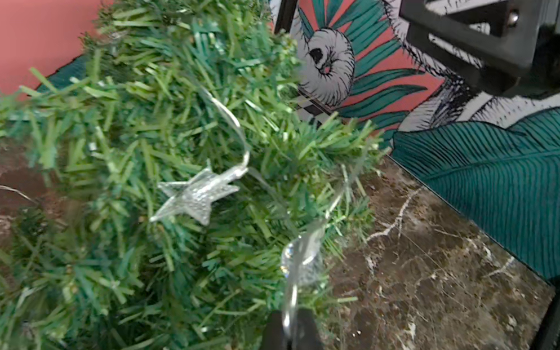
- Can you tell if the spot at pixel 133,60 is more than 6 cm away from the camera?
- yes
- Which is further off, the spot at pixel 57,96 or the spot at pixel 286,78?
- The spot at pixel 286,78.
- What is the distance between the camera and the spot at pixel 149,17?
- 15.8 cm from the camera.
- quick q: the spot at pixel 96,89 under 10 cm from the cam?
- no
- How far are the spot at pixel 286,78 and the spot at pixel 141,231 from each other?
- Roughly 8.3 cm.
